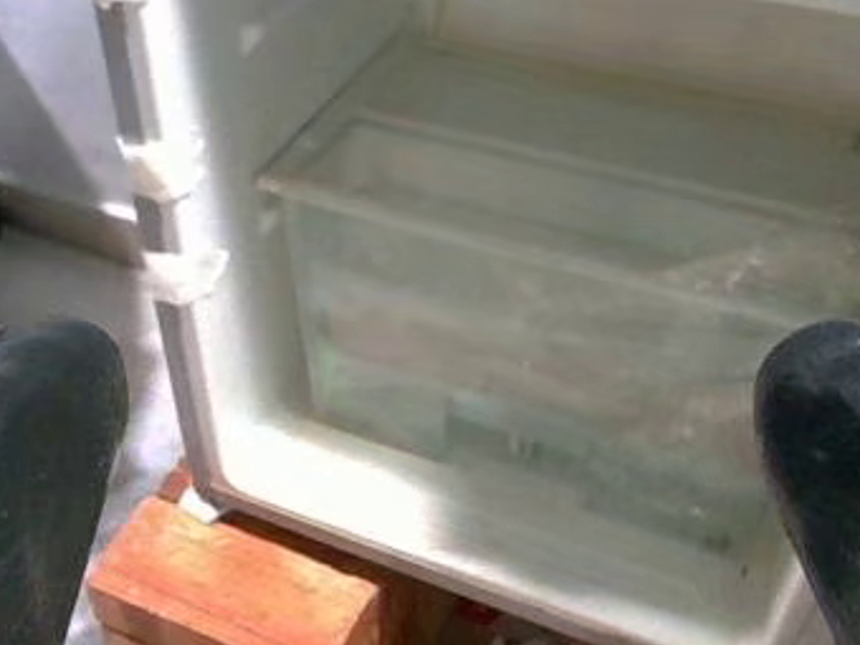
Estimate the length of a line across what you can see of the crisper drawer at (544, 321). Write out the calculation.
True span ≈ 23.2 cm
Edges: (507, 475), (583, 163)
Span in pixels = sqrt((583 - 507)^2 + (475 - 163)^2) = 321 px
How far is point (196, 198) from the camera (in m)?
0.61
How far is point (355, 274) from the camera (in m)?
0.69
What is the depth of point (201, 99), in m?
0.58
